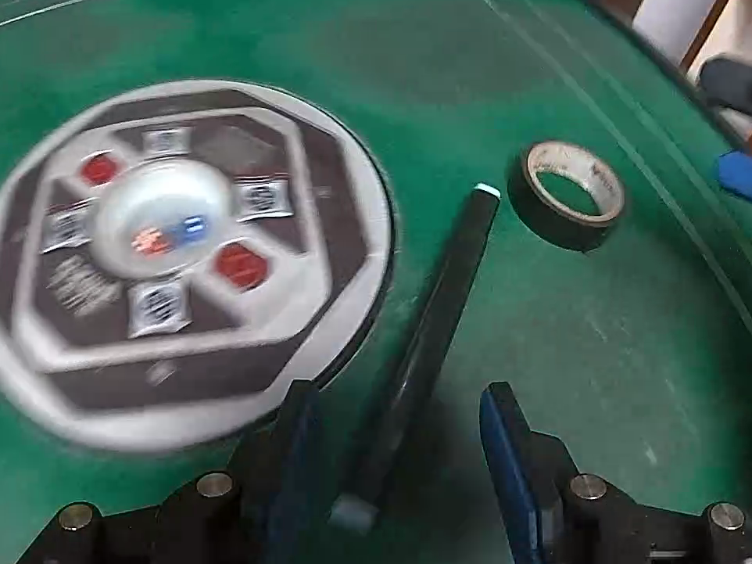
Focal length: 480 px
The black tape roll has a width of 5.3 centimeters.
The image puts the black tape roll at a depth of 20.1 centimeters.
